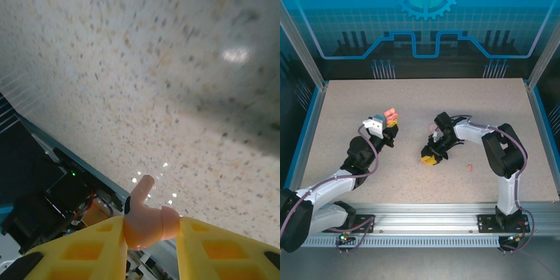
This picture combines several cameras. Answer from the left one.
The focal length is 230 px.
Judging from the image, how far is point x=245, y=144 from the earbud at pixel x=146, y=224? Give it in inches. roughly 2.0 inches
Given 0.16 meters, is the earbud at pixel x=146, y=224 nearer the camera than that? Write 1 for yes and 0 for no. 1
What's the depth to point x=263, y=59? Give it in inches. Point x=263, y=59 sits about 2.5 inches away.
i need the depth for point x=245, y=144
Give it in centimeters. 9.0 centimeters.
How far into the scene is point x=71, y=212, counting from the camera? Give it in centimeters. It's 41.5 centimeters away.
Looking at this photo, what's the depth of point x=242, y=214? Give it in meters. Roughly 0.130 meters.
